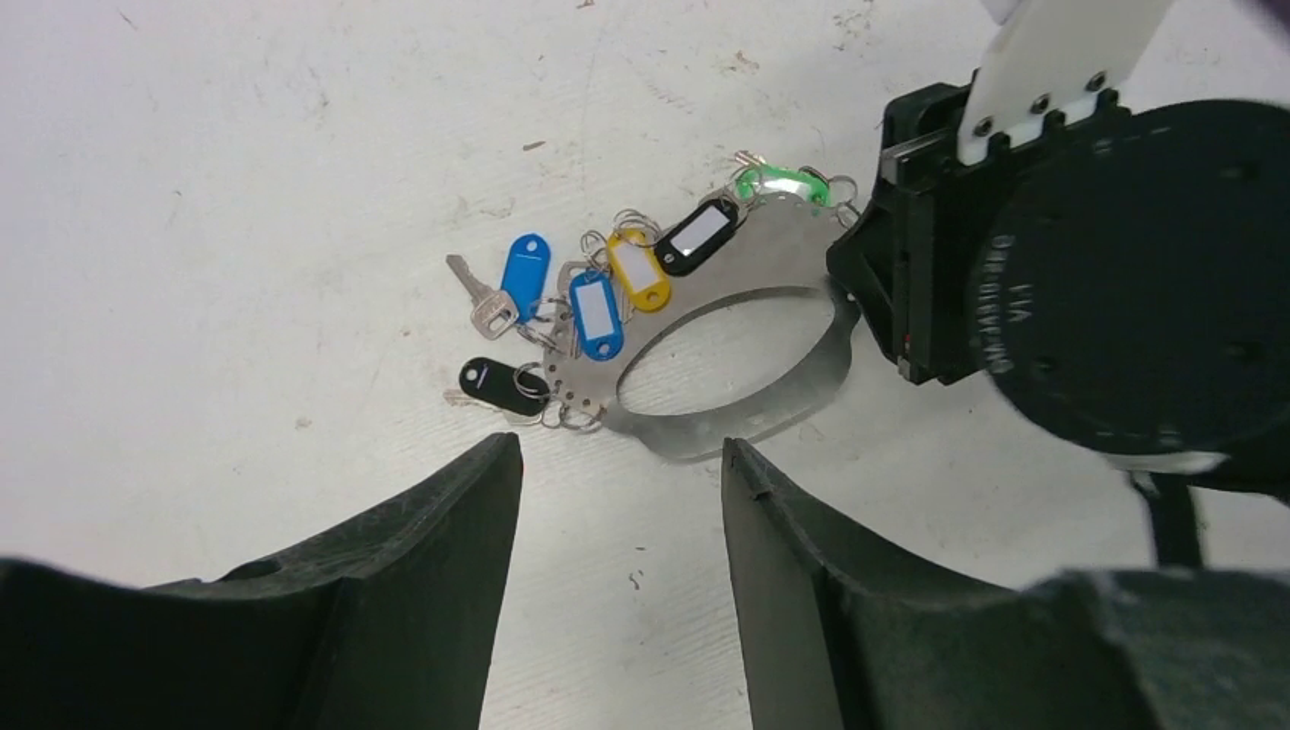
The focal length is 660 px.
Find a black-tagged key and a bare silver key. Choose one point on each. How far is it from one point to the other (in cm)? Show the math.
Black-tagged key: pixel (486, 379), depth ≈ 34.2 cm
Bare silver key: pixel (495, 315), depth ≈ 34.9 cm
Difference across the image ≈ 3.4 cm
Depth difference = 34.9 − 34.2 = 0.7 cm
Distance = √(difference across the image² + depth difference²) = √(3.4² + 0.7²) = 3.5 cm
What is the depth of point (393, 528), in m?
0.089
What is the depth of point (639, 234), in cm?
35.1
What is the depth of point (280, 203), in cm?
36.5
